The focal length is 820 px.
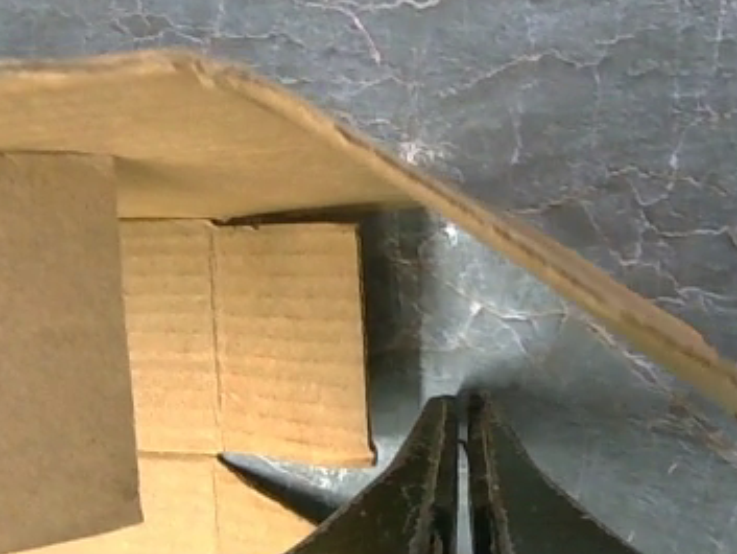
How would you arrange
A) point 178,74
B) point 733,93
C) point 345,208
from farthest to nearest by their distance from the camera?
point 345,208 → point 733,93 → point 178,74

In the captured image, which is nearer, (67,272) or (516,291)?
(67,272)

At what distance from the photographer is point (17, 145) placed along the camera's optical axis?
0.094 metres

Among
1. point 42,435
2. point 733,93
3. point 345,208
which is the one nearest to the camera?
point 42,435

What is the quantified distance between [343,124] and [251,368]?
50mm

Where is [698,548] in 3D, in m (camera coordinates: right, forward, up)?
(0.059, 0.138, -0.049)

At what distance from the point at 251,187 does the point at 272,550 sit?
0.251 ft

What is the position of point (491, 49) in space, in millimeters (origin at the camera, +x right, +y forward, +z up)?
(22, 145, 40)

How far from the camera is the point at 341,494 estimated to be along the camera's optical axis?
0.163m

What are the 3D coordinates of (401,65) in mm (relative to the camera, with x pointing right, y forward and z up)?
(6, 151, 38)

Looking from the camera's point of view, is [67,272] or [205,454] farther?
[205,454]

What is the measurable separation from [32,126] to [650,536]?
118mm

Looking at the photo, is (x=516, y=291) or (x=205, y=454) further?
(x=205, y=454)

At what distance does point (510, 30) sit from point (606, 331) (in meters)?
0.056

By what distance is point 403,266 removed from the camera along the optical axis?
15.4cm

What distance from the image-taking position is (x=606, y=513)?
144 millimetres

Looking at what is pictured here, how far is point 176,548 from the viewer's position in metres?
0.176

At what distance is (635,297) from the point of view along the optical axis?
13.9 cm

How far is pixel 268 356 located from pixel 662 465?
0.076 m

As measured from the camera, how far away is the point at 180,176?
4.75 inches

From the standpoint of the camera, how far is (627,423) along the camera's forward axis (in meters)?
0.141

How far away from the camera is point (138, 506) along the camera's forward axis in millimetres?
108
